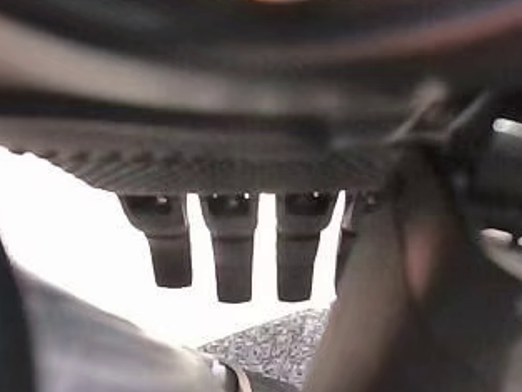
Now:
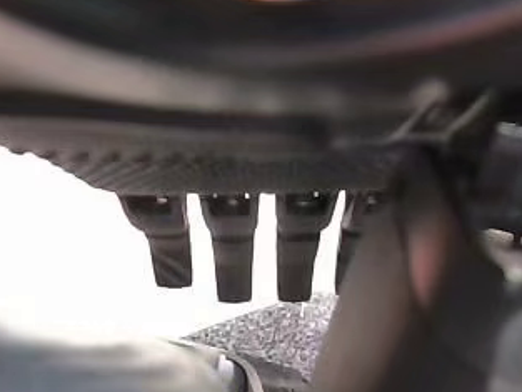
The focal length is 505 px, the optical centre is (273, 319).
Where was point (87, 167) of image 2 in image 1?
on the gripper
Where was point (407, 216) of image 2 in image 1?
on the gripper
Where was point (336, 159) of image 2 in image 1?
on the gripper
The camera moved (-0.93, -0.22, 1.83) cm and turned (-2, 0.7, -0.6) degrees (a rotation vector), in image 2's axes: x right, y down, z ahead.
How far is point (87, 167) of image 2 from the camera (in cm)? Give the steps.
Same point in image 1: it moves with the camera, so can't triangulate
Estimated depth: about 8.2 cm
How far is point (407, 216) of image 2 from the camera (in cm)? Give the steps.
Same point in image 1: it moves with the camera, so can't triangulate
Estimated depth: about 7.0 cm
